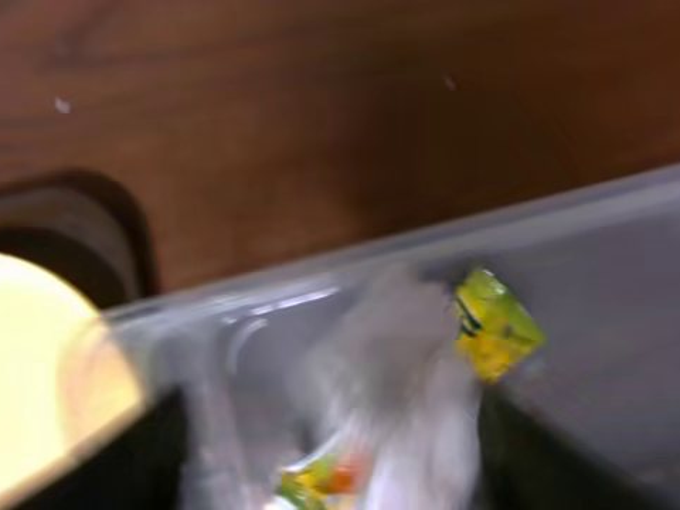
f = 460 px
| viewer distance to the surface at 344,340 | 0.22 meters. |
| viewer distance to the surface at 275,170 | 0.24 meters. |
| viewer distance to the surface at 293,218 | 0.23 meters. |
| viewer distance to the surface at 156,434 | 0.07 meters. |
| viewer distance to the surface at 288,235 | 0.23 meters. |
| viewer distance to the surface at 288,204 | 0.23 meters. |
